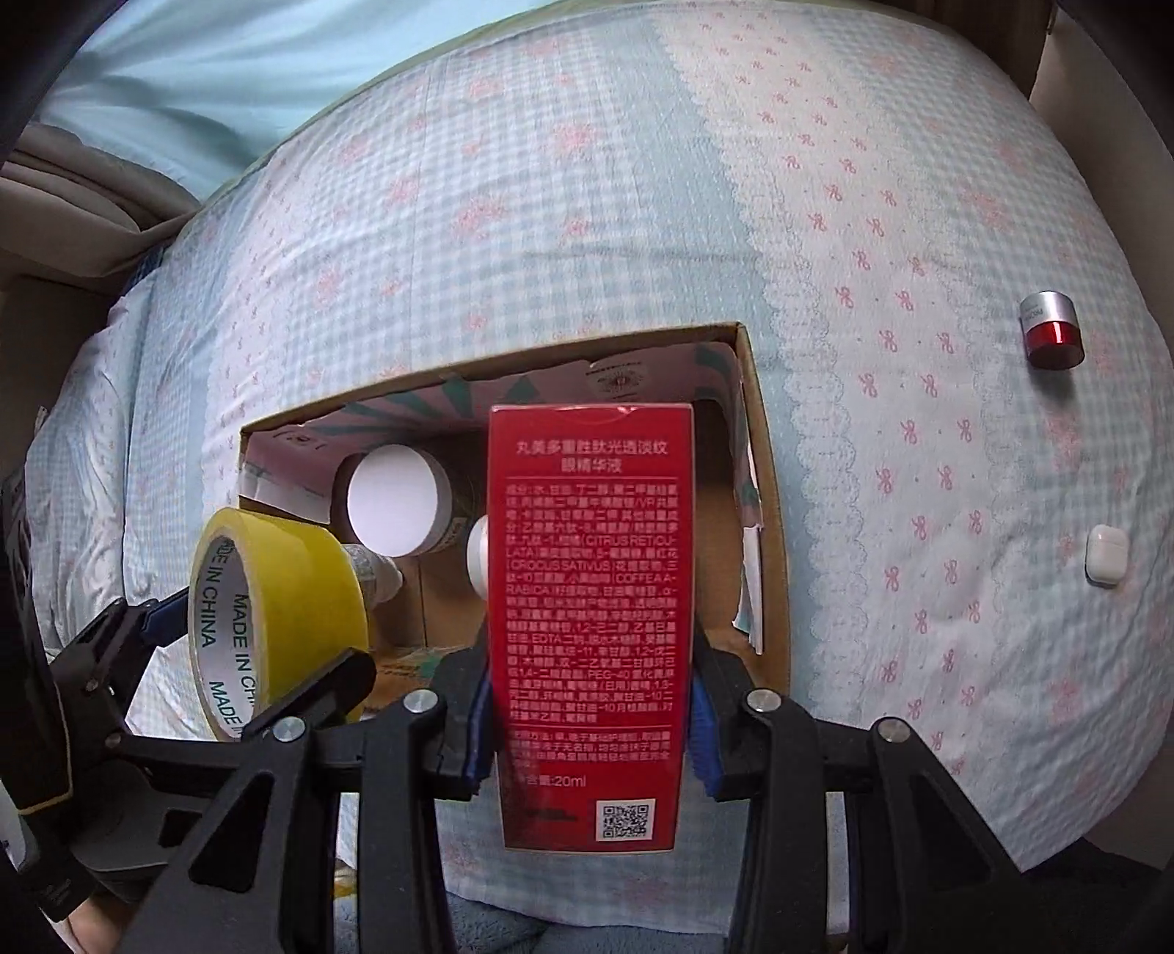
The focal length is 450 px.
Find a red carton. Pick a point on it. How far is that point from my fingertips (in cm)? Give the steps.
Where the fingertips would meet: pixel (591, 627), depth ~ 12.9 cm
Red carton: pixel (589, 623), depth ~ 8.9 cm
Forward = object depth - fingertip depth = 8.9 - 12.9 = -4.0 cm
Right of the fingertips ~ -0.1 cm
Down from the fingertips ~ -1.2 cm
Straight-line distance = sqrt(forward**2 + right**2 + down**2) = sqrt((-4.0)**2 + (-0.1)**2 + (-1.2)**2) = 4.2 cm
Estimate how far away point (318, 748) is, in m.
0.07
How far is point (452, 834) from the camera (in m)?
0.30
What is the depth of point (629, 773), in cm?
8.5
